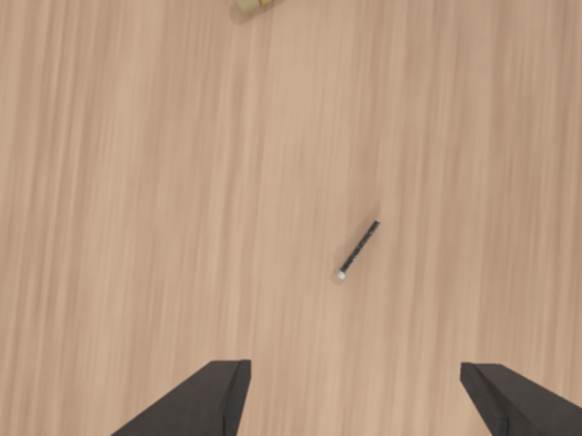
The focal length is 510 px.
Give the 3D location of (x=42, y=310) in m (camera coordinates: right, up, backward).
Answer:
(-0.096, -0.036, -0.205)

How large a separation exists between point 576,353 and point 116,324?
0.584ft

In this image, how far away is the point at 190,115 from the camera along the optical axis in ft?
0.67

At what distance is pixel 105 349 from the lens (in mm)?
203

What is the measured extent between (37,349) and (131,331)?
37 millimetres

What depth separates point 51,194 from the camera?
0.21 meters

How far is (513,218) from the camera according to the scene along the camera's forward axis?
7.72 inches

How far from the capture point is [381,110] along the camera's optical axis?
0.657ft

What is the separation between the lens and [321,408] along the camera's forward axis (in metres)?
0.20

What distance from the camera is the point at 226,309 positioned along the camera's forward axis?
20.1 centimetres

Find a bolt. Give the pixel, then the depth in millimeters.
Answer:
(356, 252), 195 millimeters

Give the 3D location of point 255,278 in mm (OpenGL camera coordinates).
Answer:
(-14, -23, -201)

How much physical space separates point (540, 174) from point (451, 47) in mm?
61

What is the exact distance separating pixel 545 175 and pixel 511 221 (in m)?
0.02

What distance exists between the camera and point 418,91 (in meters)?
0.20
